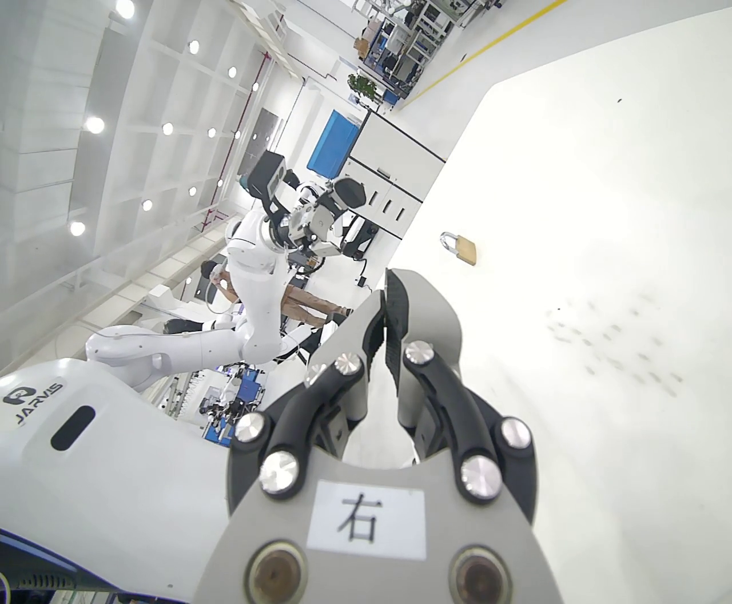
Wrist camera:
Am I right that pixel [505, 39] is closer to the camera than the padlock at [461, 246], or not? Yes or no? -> No.
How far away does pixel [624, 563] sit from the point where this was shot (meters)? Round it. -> About 0.15 m.
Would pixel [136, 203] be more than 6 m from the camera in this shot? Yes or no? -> No.
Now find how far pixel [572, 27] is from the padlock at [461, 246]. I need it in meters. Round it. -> About 2.49 m.
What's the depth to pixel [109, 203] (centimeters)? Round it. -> About 364 cm.
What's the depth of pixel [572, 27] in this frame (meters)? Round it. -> About 1.74 m.
